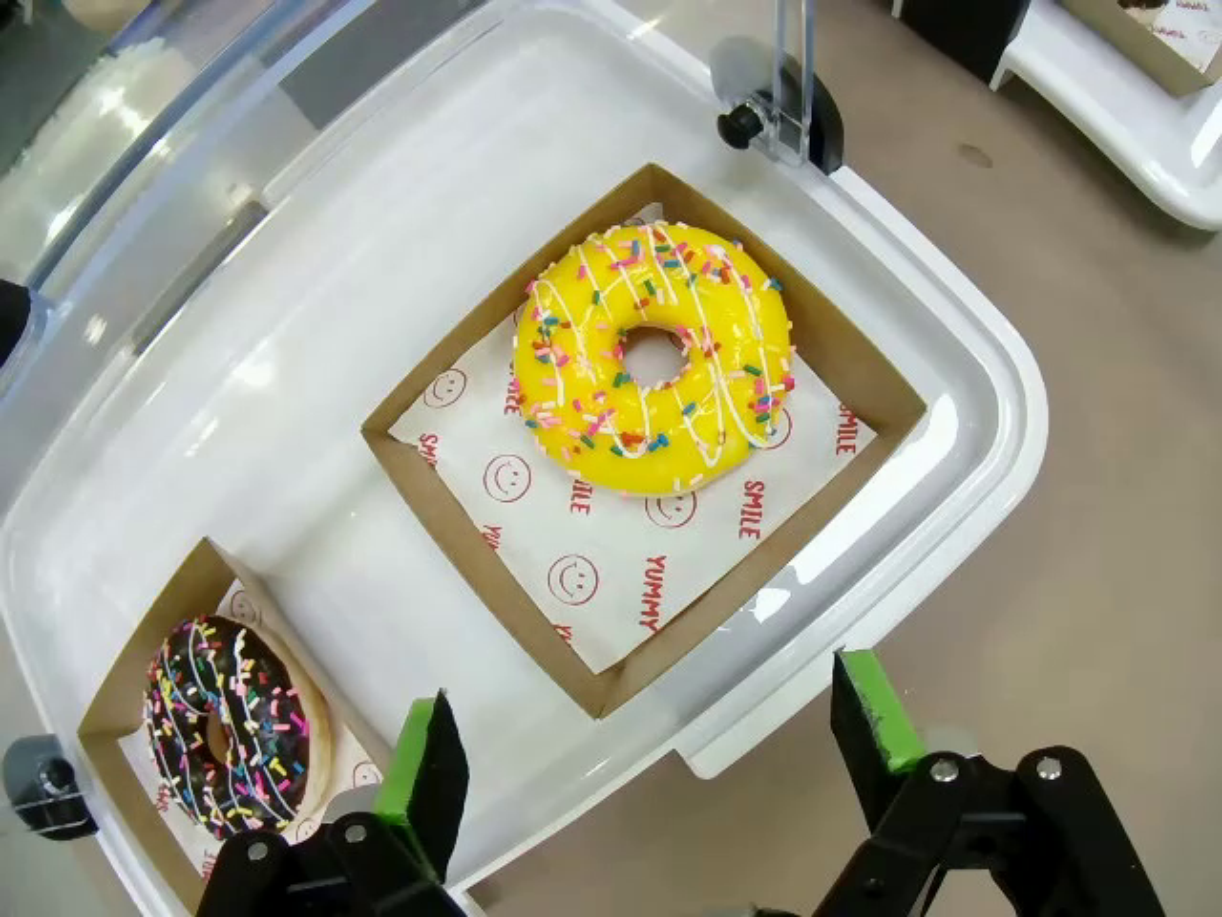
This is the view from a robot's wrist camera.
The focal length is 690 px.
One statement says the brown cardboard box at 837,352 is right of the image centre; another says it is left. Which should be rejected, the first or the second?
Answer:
the second
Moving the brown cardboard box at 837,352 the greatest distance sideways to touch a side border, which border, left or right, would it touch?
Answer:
left
